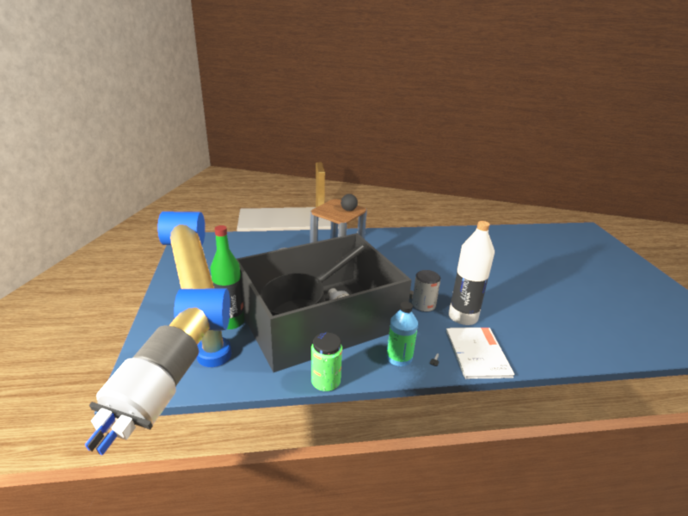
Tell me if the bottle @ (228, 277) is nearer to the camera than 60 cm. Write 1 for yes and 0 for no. 0
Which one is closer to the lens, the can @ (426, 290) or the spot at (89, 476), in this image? spot at (89, 476)
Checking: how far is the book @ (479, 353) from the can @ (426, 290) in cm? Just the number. 23.7
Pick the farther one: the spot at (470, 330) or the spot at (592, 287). spot at (592, 287)
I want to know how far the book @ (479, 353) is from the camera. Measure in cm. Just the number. 118.9
